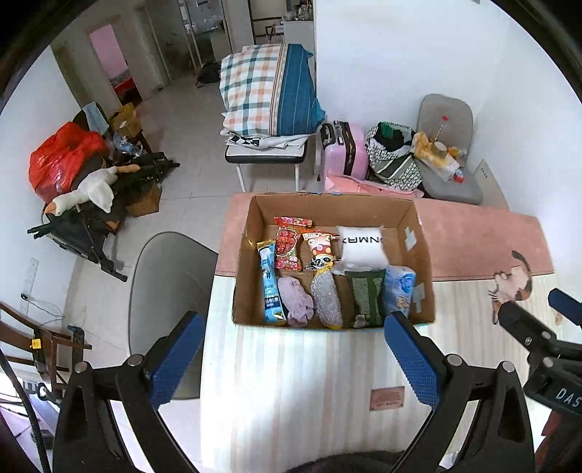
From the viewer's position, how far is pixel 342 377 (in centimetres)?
36.3

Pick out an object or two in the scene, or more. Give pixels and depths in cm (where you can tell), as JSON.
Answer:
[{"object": "white pillow", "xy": [362, 247], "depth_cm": 41.2}, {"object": "long blue packet", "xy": [271, 287], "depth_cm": 39.2}, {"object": "silver mesh scrubber", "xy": [326, 298]}, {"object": "pale blue tissue pack", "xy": [398, 287], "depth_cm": 34.9}, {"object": "lilac cloth", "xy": [299, 301], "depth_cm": 38.3}, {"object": "panda packet", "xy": [320, 251], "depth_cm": 42.5}]

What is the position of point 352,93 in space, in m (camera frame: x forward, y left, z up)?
(0.923, -0.307, 0.790)

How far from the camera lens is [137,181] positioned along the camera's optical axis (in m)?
1.380

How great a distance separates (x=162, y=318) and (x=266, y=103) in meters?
1.004

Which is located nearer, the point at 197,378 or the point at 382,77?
the point at 197,378

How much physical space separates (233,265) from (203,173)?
1.413m

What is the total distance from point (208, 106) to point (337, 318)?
275.8cm

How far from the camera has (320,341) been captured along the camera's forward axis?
39.7cm

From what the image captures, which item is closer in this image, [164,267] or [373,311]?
[373,311]

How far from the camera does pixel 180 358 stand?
8.1cm

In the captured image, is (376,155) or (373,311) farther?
(376,155)

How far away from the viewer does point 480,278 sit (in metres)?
0.422

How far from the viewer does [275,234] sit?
495 millimetres

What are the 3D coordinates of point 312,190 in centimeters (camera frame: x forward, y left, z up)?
(144.3, -13.0, 37.2)

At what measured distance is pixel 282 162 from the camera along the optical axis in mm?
1067

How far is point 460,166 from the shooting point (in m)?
0.968

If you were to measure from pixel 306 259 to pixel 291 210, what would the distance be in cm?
10.8
